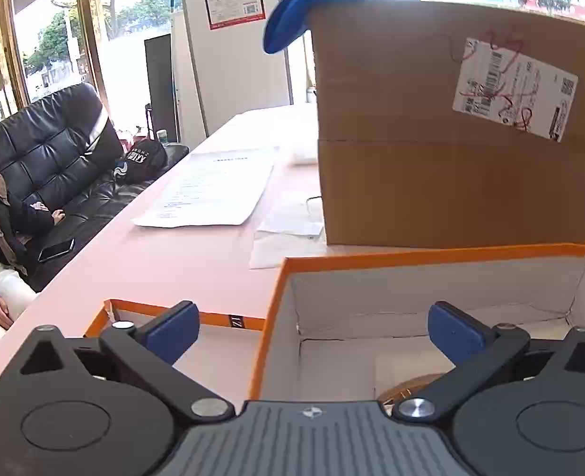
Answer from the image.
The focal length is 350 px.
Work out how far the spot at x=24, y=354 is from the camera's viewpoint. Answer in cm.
It's about 7.1 cm away.
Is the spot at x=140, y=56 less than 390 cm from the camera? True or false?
True
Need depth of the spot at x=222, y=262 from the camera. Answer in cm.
About 45.5 cm from the camera.
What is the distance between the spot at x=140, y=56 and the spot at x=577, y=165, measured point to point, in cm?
My estimate is 259.8 cm.
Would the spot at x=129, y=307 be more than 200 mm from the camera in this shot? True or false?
True
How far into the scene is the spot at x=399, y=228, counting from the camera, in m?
Around 0.411 m.
